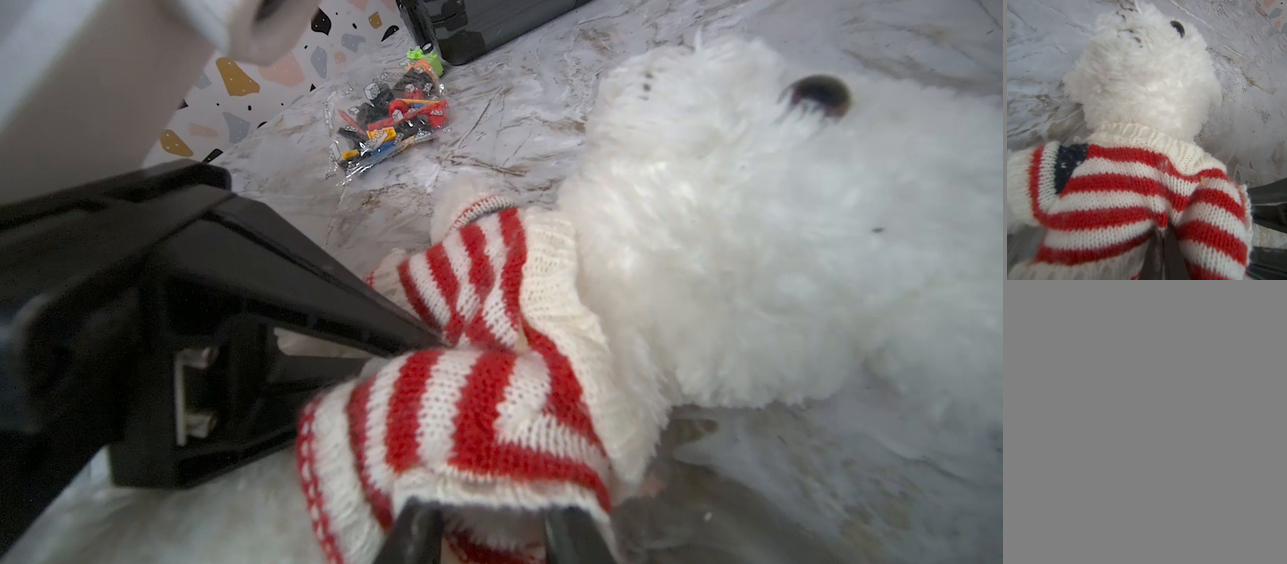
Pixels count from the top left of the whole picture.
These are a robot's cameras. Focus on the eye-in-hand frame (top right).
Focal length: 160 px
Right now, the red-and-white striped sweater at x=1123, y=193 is 0.037 metres from the gripper tips.
